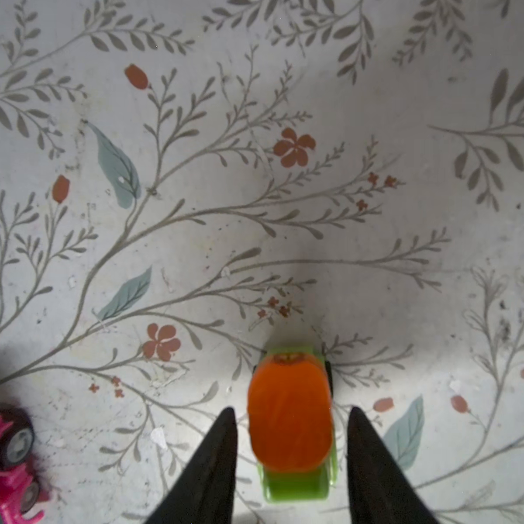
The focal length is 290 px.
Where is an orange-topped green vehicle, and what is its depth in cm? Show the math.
Position in the image: (291, 417)
Edge pixels: (248, 428), (333, 420)
Span in pixels = sqrt((333 - 248)^2 + (428 - 420)^2) = 85 px
Physical span: about 2.4 cm
Depth = focal length * physical span / span in pixels = 290 * 2.4 / 85 = 8.2 cm
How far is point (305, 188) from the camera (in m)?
0.113
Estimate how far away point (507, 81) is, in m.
0.108
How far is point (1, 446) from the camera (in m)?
0.114
